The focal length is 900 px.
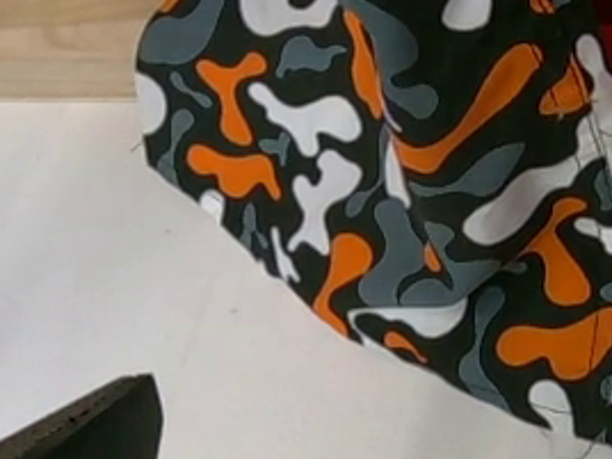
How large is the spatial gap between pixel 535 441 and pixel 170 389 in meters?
0.182

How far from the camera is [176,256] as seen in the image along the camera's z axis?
46.2 cm

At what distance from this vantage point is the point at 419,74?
0.213m

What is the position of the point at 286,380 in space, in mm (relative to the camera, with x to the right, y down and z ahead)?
(-8, 63, 398)

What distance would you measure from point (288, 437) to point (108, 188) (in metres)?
0.192

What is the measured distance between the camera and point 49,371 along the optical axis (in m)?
0.479

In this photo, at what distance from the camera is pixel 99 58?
478mm

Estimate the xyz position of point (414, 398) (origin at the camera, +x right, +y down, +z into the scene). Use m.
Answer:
(0.044, 0.066, 0.361)

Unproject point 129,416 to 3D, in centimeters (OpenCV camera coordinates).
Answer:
(-2.5, 2.6, 13.3)

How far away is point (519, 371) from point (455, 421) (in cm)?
6.8

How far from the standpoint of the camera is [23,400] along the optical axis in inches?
18.97

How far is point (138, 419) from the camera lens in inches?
5.37

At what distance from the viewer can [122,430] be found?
0.130m

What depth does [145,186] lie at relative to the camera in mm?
493

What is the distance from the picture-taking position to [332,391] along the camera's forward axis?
38.3 centimetres
